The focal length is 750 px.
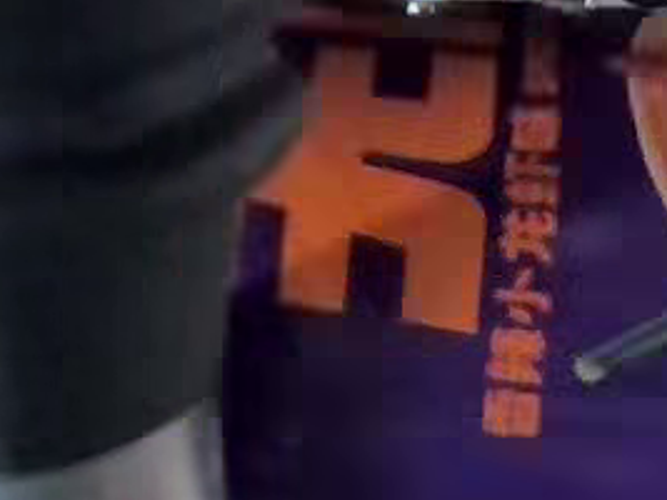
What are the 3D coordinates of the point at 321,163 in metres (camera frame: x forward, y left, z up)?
(0.086, 0.001, 0.010)

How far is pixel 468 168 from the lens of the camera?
0.08 meters

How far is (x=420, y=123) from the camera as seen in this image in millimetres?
86

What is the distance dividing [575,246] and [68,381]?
0.05 meters

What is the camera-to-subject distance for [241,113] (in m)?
0.06

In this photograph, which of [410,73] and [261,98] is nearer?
[261,98]

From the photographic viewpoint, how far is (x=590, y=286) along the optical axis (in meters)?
0.08

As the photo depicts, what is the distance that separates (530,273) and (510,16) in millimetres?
32

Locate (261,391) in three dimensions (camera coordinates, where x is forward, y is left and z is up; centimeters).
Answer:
(8.5, 0.8, -1.6)

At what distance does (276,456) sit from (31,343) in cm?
3.8

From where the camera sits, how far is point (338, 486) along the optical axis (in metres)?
0.09

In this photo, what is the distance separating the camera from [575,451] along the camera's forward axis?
81 mm

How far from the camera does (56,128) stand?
0.158ft

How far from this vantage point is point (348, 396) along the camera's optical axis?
0.276ft

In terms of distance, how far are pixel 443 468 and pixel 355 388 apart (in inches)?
0.52

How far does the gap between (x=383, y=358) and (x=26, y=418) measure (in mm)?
38

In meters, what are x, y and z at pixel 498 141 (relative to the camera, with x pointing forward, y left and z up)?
(0.084, -0.018, 0.012)

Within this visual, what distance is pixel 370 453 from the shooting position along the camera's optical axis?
0.08 meters

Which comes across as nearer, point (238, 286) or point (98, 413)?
point (98, 413)
